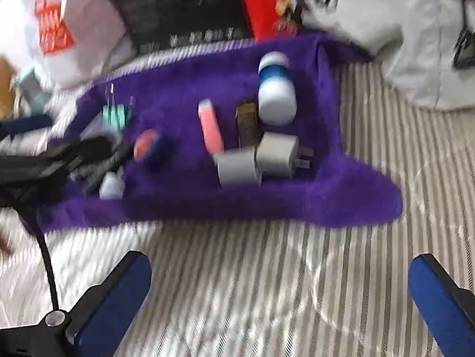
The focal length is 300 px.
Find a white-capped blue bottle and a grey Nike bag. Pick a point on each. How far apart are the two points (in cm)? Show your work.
White-capped blue bottle: at (275, 90), depth ≈ 27.4 cm
Grey Nike bag: at (469, 17), depth ≈ 19.0 cm
Offset in the image plane ≈ 16.8 cm
Depth offset = 27.4 - 19.0 = 8.4 cm
Total distance = sqrt(offset in the image plane^2 + depth offset^2) = sqrt(16.8^2 + 8.4^2) = 18.8 cm
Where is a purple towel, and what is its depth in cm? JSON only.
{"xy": [341, 193], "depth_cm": 20.6}
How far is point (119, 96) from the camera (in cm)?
37.1
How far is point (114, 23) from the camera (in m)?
0.40
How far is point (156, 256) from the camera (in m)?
0.24
